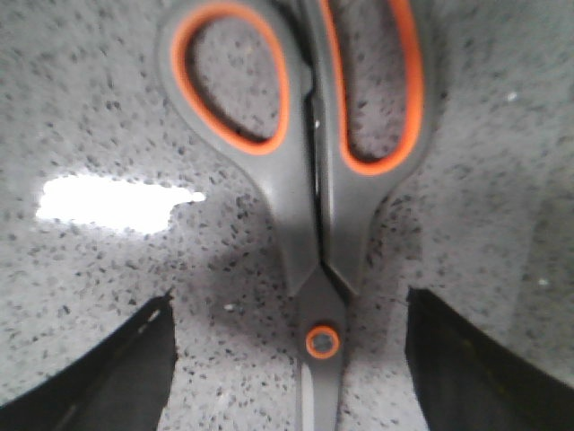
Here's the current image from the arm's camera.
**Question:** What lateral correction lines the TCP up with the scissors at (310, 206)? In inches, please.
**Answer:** right: 0.2 inches

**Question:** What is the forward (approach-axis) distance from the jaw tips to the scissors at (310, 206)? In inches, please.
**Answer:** 1.0 inches

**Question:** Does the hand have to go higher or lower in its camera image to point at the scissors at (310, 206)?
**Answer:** up

